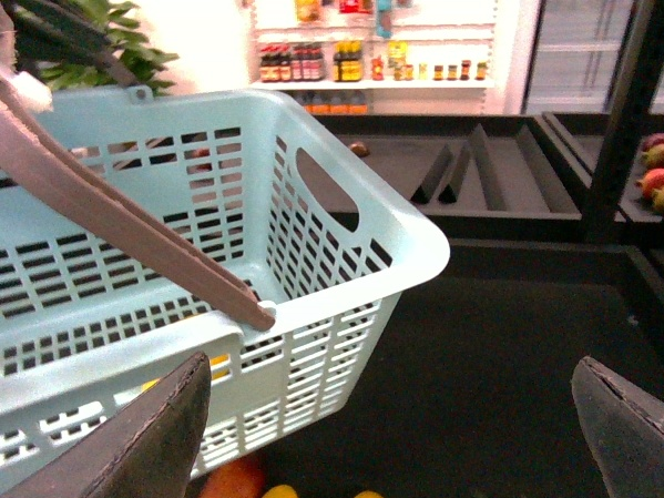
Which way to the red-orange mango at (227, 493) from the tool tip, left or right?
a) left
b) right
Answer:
a
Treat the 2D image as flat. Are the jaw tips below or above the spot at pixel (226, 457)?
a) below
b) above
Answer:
b
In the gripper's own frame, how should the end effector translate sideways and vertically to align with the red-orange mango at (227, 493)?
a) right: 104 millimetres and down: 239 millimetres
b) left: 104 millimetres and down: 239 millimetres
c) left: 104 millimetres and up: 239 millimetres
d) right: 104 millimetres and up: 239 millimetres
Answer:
b
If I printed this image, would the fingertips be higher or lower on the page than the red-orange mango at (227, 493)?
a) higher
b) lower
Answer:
a
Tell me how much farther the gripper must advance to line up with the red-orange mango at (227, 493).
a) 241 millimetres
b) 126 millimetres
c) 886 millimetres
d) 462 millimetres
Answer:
b
